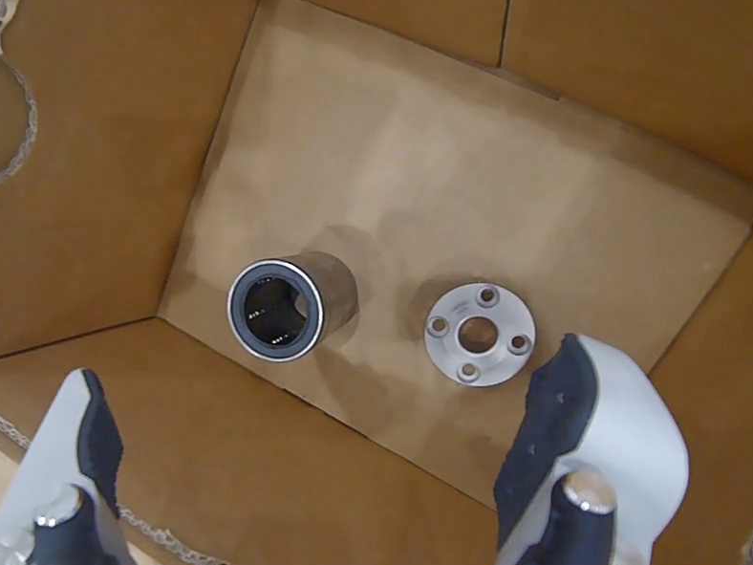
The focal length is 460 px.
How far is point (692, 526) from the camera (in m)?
0.152
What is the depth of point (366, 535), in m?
0.220
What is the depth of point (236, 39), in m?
0.260
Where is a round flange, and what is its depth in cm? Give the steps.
Position in the image: (481, 335)
Edges: (441, 296), (517, 372)
Size in pixels = sqrt((517 - 441)^2 + (372 - 296)^2) = 107 px
Physical size ≈ 5.6 cm
Distance = focal length * physical size / size in pixels = 460 * 5.6 / 107 = 24.1 cm
